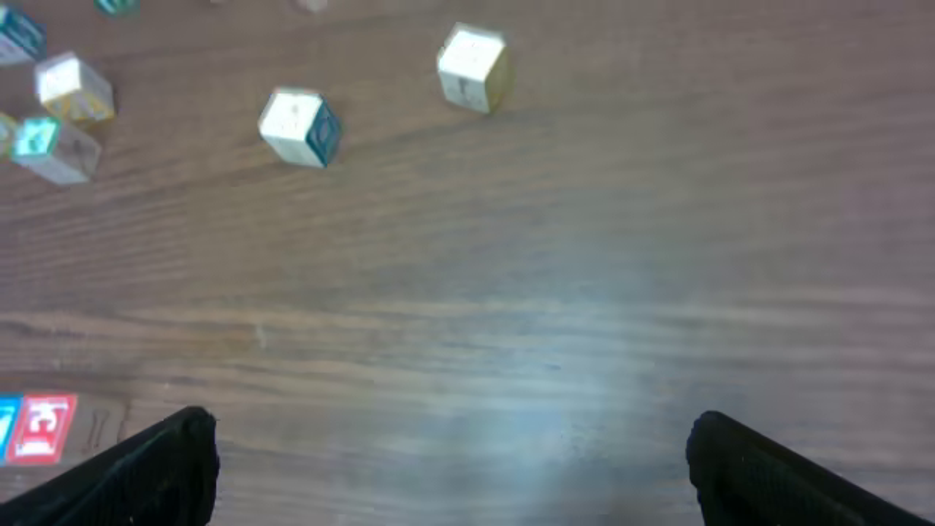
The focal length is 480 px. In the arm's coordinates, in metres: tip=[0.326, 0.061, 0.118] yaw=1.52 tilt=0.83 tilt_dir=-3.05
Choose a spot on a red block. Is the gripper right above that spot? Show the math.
Red block: pixel (46, 427)
Spot straight below the gripper: (507, 446)
Error right in the image ~ -0.217 m
Error up in the image ~ 0.007 m
Image right, in the arm's axes = (cos(yaw), sin(yaw)) = (cos(1.52), sin(1.52)) = (0.051, 0.999)
Image up, in the arm's axes = (-sin(yaw), cos(yaw)) = (-0.999, 0.051)
Move = error right * image right + error up * image up = -0.217 * (0.051, 0.999) + 0.007 * (-0.999, 0.051) = (-0.018, -0.216) m
Target = tip + move = (0.326, 0.061) + (-0.018, -0.216) = (0.308, -0.155) m
Distance to move = sqrt((-0.018)**2 + (-0.216)**2) = 0.217 m
Lined up (within 0.02 m)? 0.217 >= 0.02, so no
